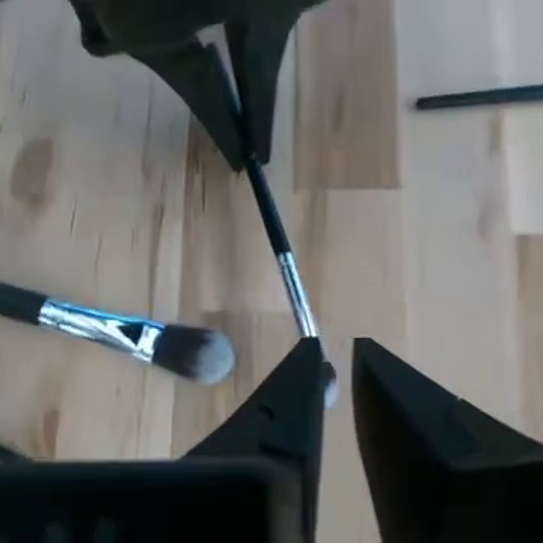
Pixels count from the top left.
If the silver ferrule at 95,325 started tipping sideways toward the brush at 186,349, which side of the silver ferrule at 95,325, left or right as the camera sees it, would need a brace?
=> right
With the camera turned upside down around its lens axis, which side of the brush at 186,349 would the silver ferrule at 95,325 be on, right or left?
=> right
